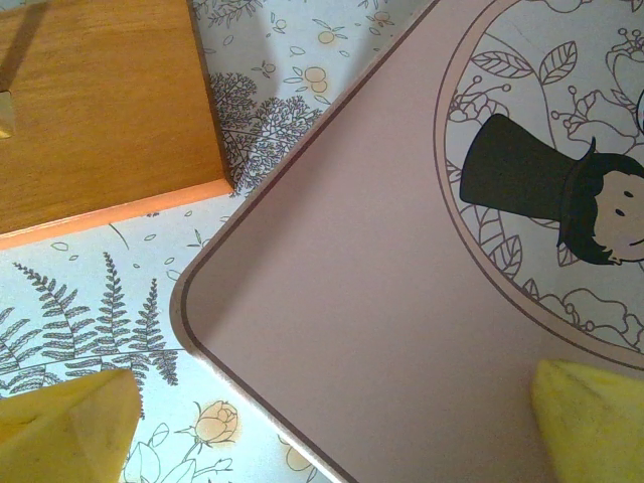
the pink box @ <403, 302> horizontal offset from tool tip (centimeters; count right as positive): +1.7
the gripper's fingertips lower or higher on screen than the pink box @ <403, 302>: lower
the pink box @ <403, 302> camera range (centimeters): 9.6
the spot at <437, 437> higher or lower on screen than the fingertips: lower
